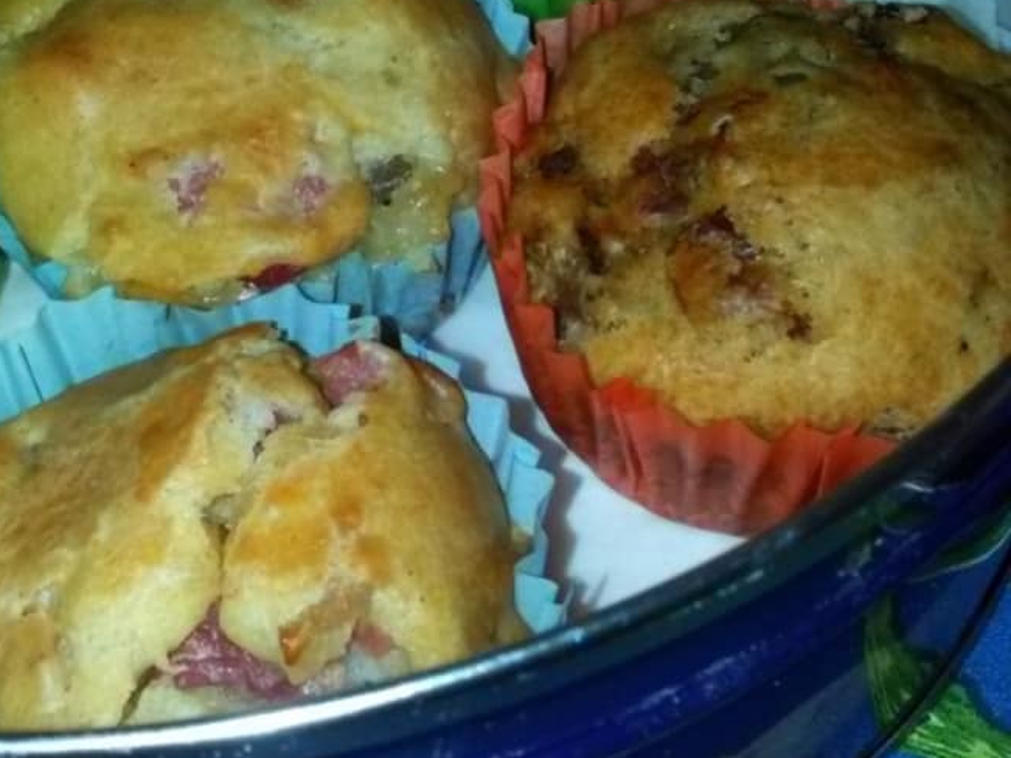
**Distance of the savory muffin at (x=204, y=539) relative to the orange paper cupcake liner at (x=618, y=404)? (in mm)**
around 55 mm

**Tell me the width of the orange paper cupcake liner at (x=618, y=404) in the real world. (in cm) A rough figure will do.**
around 6 cm

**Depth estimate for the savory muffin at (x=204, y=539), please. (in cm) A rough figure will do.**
around 27 cm

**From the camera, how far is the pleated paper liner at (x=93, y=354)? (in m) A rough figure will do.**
around 0.31 m

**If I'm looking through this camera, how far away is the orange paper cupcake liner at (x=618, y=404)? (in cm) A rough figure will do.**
around 31 cm

